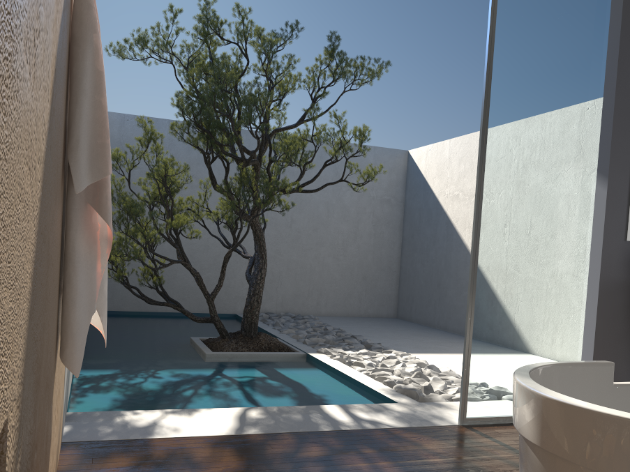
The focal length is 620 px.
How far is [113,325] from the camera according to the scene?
7.56 m

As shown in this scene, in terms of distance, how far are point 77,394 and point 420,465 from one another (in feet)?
7.95

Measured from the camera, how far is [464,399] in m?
3.74

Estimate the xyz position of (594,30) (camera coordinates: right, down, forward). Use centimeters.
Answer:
(180, -132, 407)

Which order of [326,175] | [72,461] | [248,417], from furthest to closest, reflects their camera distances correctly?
[326,175] > [248,417] > [72,461]

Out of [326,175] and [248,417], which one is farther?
[326,175]

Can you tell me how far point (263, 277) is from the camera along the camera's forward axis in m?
6.29

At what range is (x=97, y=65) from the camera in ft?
7.18

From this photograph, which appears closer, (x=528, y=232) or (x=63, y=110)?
(x=63, y=110)

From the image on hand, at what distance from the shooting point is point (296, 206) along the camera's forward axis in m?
9.56

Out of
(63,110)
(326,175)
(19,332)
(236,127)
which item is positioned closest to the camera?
(19,332)

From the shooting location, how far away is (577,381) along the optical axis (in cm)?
193

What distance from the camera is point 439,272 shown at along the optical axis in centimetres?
897

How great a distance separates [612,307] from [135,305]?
21.5ft

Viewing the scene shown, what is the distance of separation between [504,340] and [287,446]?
1587mm

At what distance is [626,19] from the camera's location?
401cm

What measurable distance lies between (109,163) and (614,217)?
3206 mm

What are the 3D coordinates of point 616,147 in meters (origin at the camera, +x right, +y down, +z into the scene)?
(1.93, -0.57, 3.99)

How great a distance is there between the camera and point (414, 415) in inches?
154

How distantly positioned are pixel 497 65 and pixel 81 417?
321 centimetres

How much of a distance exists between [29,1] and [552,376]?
5.51ft

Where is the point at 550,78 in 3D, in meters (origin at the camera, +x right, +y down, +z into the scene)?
(1.49, -0.99, 3.96)

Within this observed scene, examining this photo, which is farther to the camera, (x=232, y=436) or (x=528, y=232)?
(x=528, y=232)
